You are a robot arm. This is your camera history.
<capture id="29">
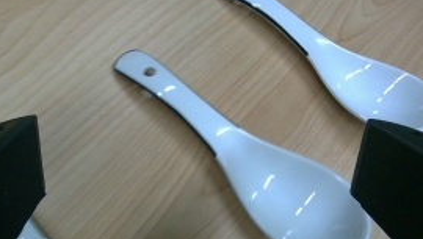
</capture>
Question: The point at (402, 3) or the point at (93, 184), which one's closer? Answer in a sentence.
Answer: That's the point at (93, 184).

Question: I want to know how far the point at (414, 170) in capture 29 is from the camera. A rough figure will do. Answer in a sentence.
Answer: I'd say 8 centimeters.

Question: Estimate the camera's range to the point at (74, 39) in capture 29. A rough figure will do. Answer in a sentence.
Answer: It's 17 centimeters away.

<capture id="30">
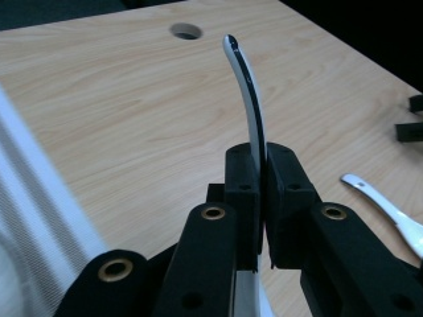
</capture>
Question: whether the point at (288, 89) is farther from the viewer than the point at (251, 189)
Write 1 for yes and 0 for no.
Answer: 1

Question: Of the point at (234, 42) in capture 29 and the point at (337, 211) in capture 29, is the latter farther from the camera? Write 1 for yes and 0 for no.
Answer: 0

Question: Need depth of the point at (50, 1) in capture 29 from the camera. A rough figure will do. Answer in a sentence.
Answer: The depth is 18 centimeters.

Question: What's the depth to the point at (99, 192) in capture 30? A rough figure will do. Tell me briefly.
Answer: Close to 25 centimeters.

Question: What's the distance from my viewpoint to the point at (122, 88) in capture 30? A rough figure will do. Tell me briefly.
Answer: Close to 34 centimeters.

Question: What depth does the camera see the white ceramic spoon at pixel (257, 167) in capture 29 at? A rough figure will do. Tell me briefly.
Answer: Looks like 16 centimeters.

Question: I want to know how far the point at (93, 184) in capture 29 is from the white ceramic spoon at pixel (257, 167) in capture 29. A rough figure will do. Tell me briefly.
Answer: 7 centimeters or so.

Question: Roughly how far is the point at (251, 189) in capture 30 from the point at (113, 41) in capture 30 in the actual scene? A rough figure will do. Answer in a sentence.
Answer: I get 38 centimeters.

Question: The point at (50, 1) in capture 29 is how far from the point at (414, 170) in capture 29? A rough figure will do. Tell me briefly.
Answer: Just about 18 centimeters.

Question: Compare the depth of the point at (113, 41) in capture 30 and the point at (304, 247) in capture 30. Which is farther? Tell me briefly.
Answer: The point at (113, 41) in capture 30, by depth.

